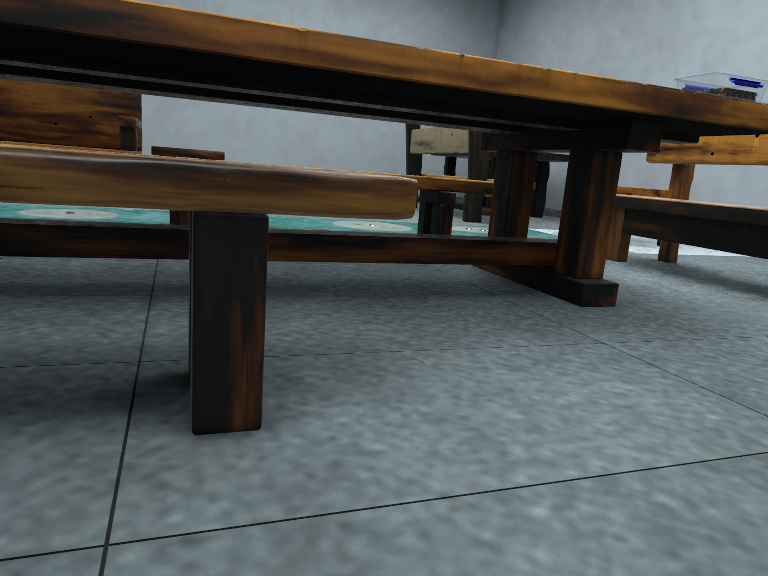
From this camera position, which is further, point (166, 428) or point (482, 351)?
point (482, 351)

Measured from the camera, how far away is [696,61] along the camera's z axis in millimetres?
5334

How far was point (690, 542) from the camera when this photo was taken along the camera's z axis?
71.0 centimetres

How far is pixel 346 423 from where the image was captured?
965 mm

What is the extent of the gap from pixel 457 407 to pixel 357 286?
3.514 feet

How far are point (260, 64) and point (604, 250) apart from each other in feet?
4.567

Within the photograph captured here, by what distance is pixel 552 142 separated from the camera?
219.5 cm

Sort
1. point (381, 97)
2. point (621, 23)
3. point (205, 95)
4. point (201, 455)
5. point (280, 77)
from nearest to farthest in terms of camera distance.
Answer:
point (201, 455), point (280, 77), point (381, 97), point (205, 95), point (621, 23)

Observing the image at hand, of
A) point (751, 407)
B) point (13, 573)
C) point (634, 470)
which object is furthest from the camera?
point (751, 407)

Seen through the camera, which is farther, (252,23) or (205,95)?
(205,95)

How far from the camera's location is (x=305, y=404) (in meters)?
1.028

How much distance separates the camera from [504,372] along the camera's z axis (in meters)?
1.282

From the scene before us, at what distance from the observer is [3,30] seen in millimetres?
1195

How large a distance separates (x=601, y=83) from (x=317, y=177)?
1.147 metres

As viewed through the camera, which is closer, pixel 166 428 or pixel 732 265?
pixel 166 428

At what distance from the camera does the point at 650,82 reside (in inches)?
230.39

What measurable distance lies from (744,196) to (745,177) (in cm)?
16.3

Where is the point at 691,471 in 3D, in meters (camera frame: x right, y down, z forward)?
(0.487, 0.290, 0.892)

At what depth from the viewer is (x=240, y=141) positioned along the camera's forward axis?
7.692 m

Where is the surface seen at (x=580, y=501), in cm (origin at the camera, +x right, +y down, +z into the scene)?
(27.3, 29.7, 78.3)

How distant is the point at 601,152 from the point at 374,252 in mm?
879

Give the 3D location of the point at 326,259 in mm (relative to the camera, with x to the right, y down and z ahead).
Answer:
(-205, -102, 2009)

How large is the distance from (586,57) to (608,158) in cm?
553.4
